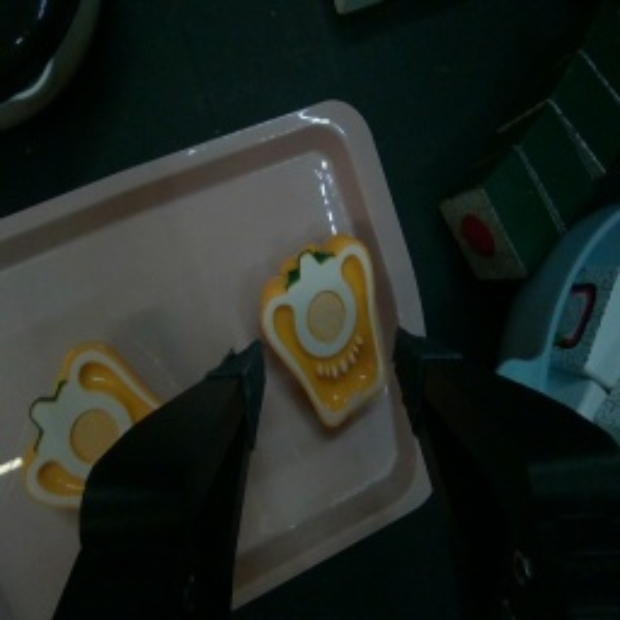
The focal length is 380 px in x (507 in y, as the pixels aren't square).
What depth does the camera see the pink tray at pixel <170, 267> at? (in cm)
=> 18.0 cm
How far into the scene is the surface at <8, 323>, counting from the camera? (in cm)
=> 16.8 cm
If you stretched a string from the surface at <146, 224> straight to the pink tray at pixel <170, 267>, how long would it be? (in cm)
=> 1.9 cm
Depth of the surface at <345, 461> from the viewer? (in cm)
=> 19.3 cm
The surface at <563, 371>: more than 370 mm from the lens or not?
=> No
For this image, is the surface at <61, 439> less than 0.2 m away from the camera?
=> Yes
